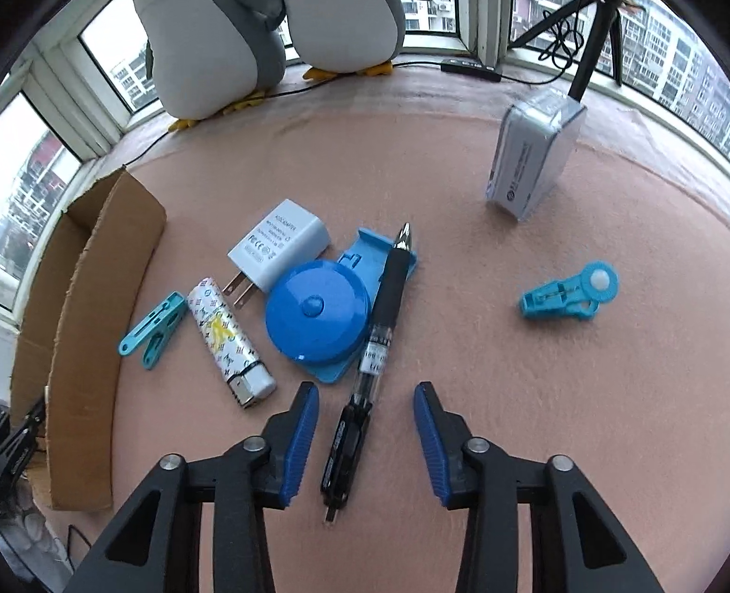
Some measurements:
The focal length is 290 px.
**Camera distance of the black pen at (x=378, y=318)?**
12.5 cm

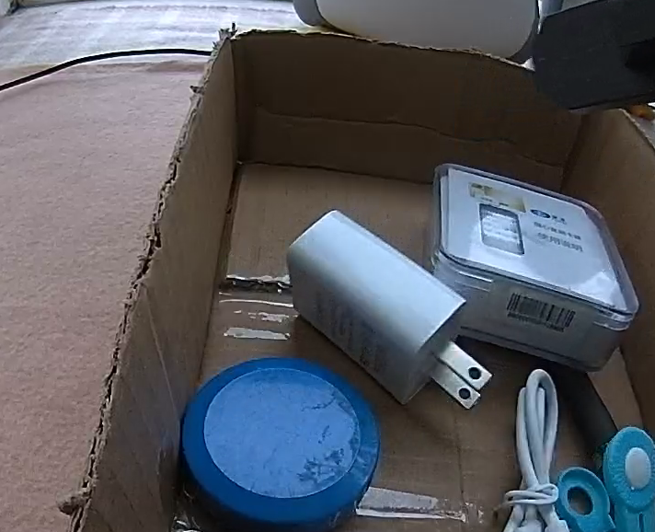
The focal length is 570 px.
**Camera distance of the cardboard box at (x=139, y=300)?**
10.0 cm

